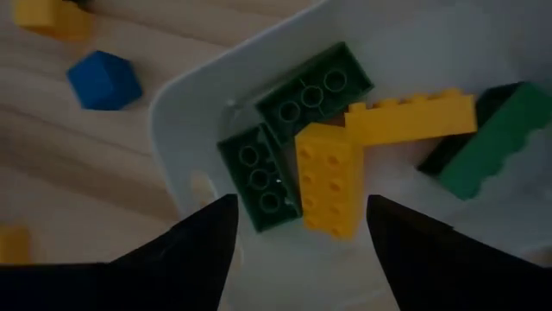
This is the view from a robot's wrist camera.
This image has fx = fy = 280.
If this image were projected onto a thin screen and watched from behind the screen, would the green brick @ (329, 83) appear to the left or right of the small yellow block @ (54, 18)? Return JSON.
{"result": "left"}

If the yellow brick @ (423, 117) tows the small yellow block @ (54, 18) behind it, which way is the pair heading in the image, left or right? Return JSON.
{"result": "right"}

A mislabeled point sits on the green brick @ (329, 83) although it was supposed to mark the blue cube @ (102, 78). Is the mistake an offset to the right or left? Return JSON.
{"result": "right"}

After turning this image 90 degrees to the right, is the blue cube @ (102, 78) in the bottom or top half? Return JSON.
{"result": "top"}

